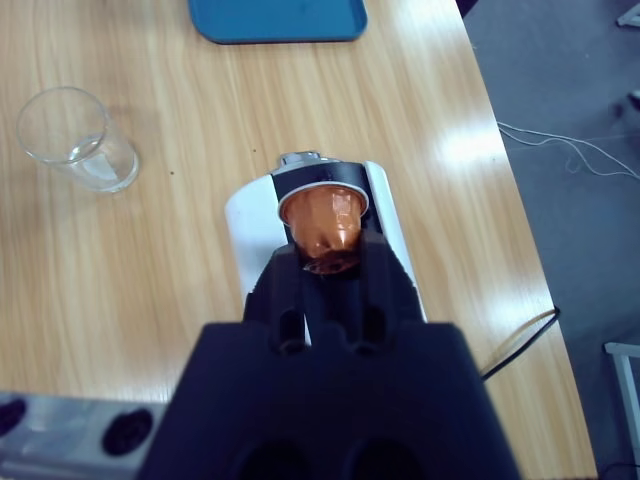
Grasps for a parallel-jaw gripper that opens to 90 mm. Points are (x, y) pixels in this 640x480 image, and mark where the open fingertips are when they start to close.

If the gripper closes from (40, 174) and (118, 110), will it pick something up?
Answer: Yes

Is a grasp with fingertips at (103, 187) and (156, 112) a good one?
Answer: No

